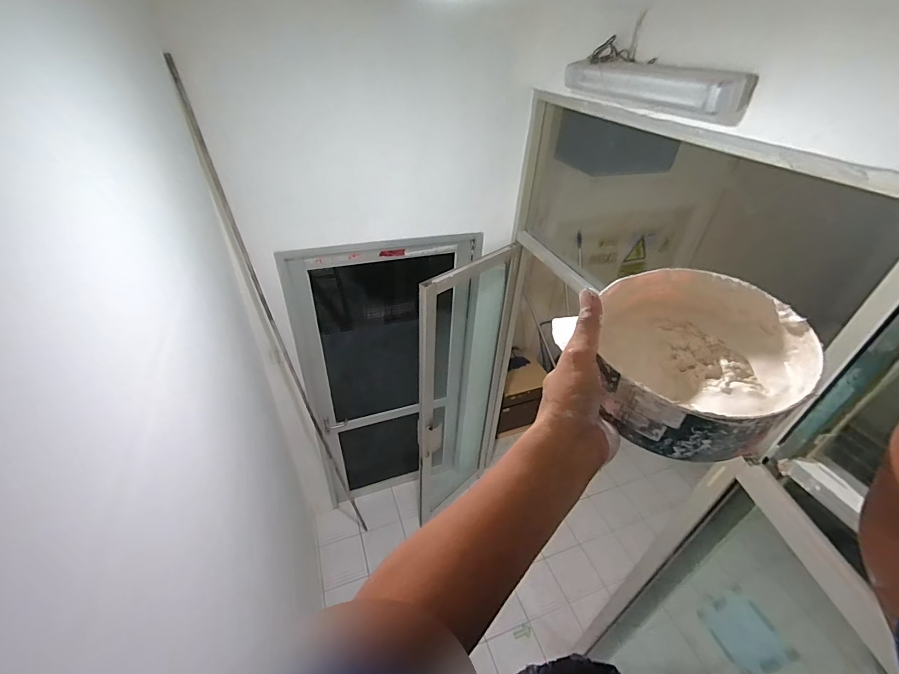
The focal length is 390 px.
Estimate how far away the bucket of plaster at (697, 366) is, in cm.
36.5
